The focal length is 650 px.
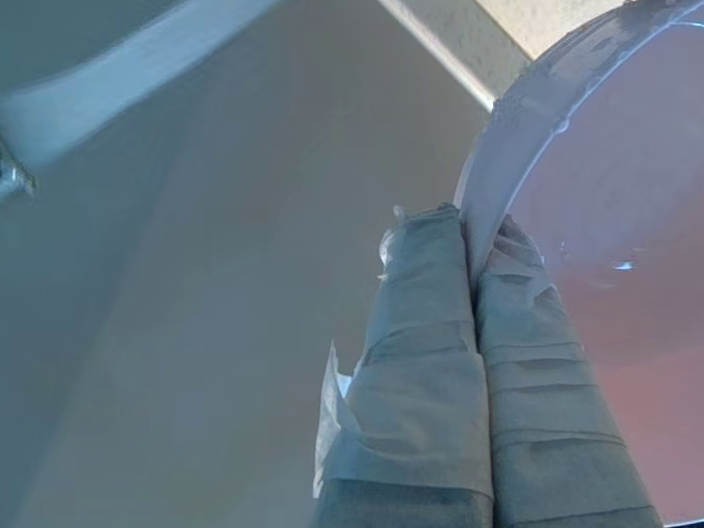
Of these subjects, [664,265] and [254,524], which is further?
[254,524]

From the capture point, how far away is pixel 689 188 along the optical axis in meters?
0.179

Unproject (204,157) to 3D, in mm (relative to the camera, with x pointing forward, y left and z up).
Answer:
(508, 113, 82)

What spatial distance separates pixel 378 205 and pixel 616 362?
336 mm

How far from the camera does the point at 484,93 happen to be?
0.494 meters

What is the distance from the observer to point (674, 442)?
18.0cm

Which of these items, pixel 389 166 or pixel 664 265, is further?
pixel 389 166

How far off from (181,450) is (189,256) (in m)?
0.151

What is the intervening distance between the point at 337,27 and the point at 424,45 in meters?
0.067

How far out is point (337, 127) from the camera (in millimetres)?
506

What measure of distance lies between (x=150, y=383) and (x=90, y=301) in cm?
7.7

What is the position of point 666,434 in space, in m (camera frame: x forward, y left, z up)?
(0.181, -0.091, -0.049)

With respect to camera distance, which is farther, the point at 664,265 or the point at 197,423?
the point at 197,423

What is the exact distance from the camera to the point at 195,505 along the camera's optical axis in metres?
0.513

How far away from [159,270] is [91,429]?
131 millimetres

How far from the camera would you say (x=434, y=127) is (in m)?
0.505

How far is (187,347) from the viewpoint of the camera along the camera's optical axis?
1.678 feet

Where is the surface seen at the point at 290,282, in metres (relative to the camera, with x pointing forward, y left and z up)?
(0.514, 0.047, -0.014)

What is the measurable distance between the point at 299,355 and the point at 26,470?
0.221 m

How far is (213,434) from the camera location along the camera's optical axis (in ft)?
1.687

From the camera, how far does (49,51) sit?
51.8cm
